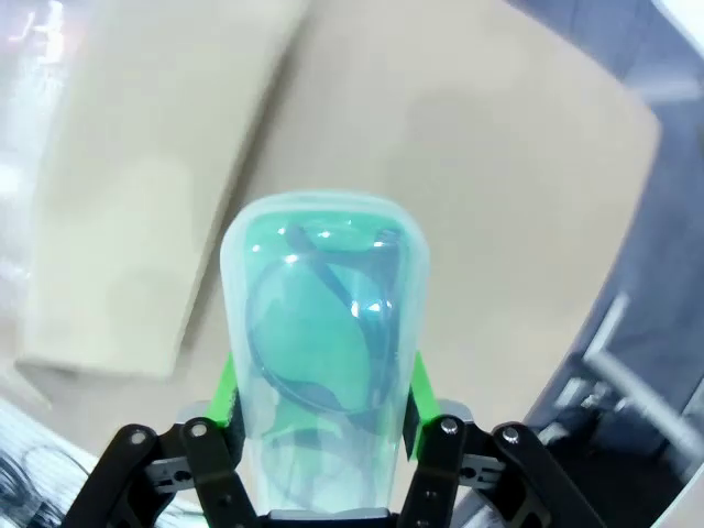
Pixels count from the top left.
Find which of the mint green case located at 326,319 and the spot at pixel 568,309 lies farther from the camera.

spot at pixel 568,309

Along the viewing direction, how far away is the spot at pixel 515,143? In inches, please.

11.6

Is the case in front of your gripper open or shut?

Shut

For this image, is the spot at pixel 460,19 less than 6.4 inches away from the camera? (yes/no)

No.

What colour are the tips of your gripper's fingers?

They are bright green.

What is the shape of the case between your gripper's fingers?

A tapered rectangle with rounded corners

